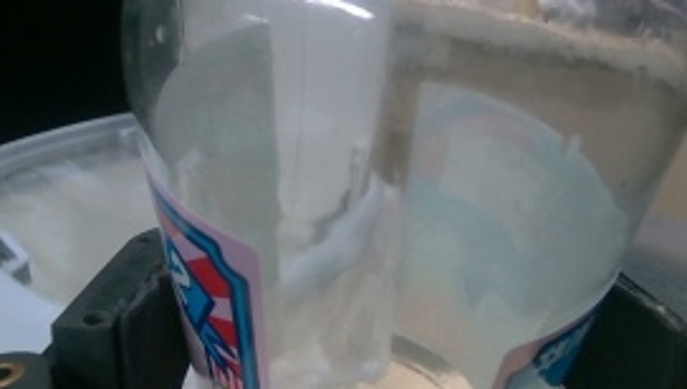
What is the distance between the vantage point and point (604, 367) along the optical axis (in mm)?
86

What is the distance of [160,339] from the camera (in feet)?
0.26

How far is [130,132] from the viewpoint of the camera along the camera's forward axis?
0.32 metres

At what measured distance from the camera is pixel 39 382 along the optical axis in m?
0.06

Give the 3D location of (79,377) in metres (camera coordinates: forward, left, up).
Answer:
(0.070, 0.035, -0.024)

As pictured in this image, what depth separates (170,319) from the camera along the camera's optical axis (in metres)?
0.08

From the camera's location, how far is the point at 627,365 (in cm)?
8.1

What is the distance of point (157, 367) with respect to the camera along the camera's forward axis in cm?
7.9

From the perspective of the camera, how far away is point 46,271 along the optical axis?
0.995 ft

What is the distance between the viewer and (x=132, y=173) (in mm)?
324

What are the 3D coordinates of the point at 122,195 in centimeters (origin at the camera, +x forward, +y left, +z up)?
(32.3, 13.2, -0.1)

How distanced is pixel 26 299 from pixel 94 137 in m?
0.16

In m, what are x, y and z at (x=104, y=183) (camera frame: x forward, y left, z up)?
(0.316, 0.140, 0.007)

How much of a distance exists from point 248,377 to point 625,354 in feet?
0.18

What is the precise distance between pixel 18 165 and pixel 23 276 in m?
0.11
